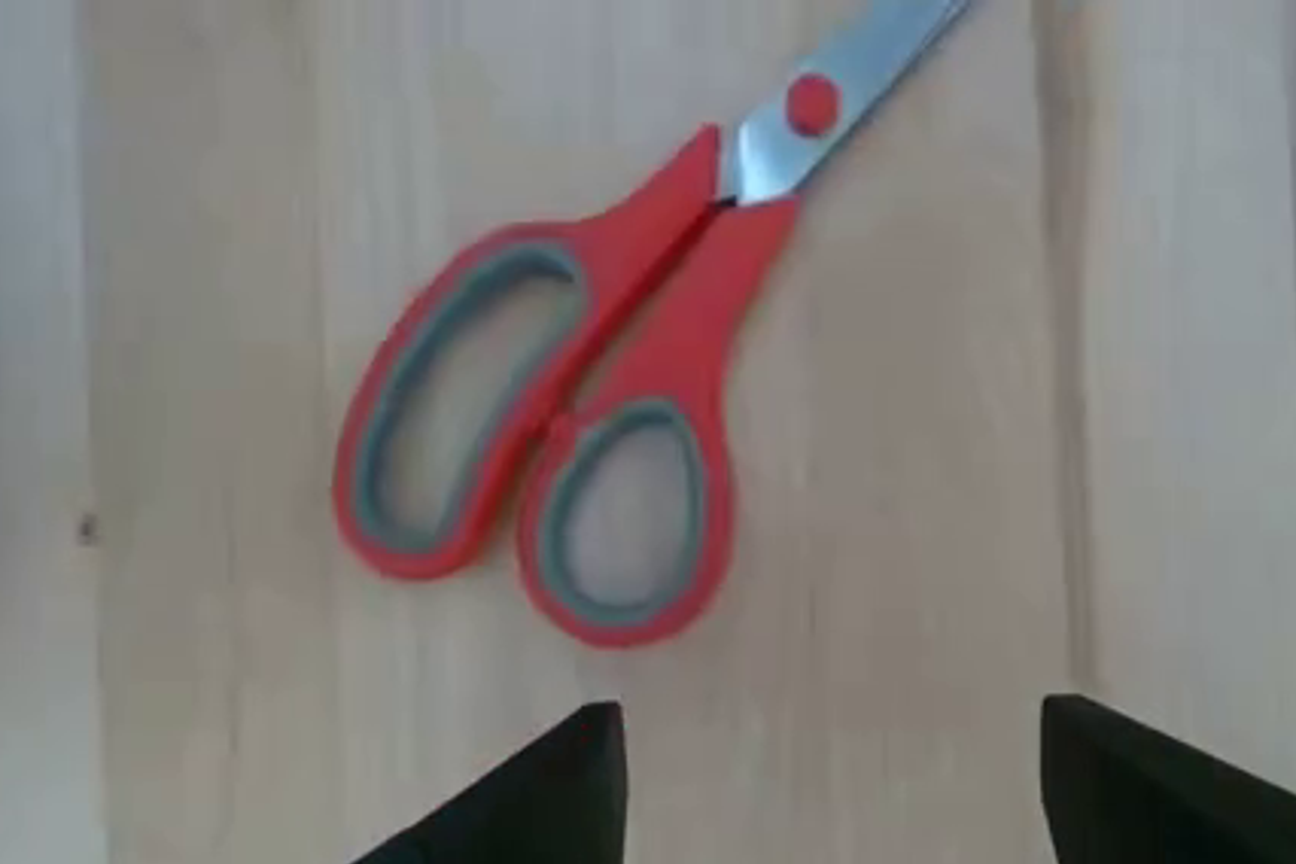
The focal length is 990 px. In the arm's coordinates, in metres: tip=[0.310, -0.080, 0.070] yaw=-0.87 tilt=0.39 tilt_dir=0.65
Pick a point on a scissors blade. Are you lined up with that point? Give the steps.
Scissors blade: at (871, 50)
Spot straight below the gripper: (782, 676)
Error right in the picture: about 0.016 m
Error up in the picture: about 0.117 m
Picture right, in the arm's axes = (cos(yaw), sin(yaw)) = (cos(-0.87), sin(-0.87)) = (0.645, -0.764)
Picture up, in the arm's axes = (-sin(yaw), cos(yaw)) = (0.764, 0.645)
Move = error right * picture right + error up * picture up = 0.016 * (0.645, -0.764) + 0.117 * (0.764, 0.645) = (0.100, 0.063) m
New position = tip + move = (0.310, -0.080) + (0.100, 0.063) = (0.410, -0.017) m
Distance to move = sqrt(0.100^2 + 0.063^2) = 0.118 m
Lined up (within 0.02 m)? 0.118 >= 0.02, so no
